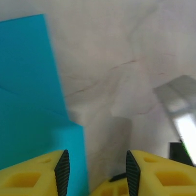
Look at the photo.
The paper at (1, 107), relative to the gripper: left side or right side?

Left

